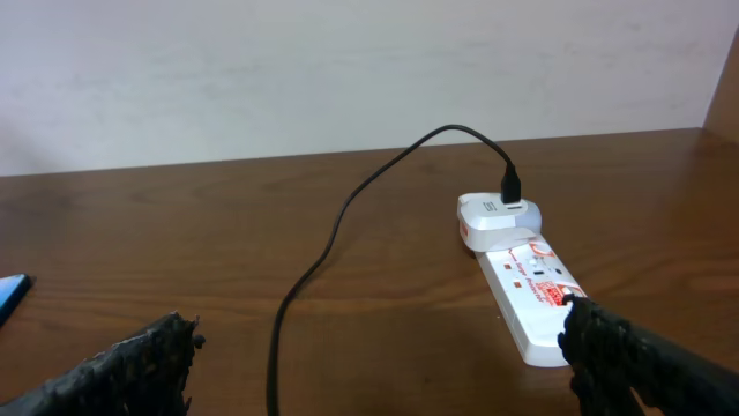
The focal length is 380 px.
The side offset from the fingertips to the white adapter works out to 11.4 cm right.
From the hand's current position, the strip is to the right.
Along where the gripper points, the separation between its tips and the white adapter is 22.6 cm.
In the pointing direction, the distance still to close between the jaws and the strip is 17.3 cm.
